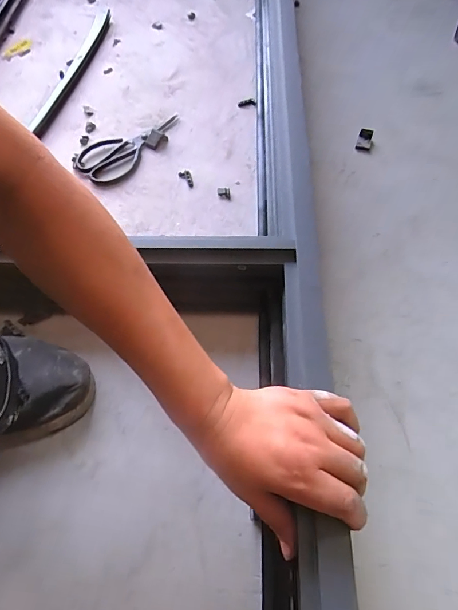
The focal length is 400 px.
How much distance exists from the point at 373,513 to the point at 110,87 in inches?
29.41

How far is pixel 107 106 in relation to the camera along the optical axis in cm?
66.9

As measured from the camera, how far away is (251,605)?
1.093 ft

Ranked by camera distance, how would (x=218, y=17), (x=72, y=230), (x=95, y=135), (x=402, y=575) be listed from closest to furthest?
(x=72, y=230), (x=402, y=575), (x=95, y=135), (x=218, y=17)

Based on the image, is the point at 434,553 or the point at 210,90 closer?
the point at 434,553

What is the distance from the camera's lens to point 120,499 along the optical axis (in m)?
0.374

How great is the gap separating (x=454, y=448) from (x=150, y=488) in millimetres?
297

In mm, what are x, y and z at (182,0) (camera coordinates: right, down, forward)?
(-102, -663, 871)

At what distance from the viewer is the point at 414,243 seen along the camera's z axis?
50.6 centimetres

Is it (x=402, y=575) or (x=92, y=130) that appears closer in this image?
(x=402, y=575)

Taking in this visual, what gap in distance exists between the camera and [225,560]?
0.349m

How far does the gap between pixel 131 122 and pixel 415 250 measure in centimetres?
47.0

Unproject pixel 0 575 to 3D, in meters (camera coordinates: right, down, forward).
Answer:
(-0.197, 0.234, 0.345)

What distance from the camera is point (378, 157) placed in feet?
1.920

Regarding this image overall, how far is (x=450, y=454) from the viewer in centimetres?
38.9

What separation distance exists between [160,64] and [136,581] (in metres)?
0.787

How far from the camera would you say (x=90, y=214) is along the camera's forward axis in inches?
10.50

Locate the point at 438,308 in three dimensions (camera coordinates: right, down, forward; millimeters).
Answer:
(241, 4, 460)

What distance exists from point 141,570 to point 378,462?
0.235 m

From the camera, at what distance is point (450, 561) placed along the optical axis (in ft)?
1.125

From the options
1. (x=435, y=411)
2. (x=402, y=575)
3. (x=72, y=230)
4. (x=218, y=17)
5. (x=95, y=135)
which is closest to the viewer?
(x=72, y=230)

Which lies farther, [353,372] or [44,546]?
[353,372]

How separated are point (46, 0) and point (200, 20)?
37.1cm
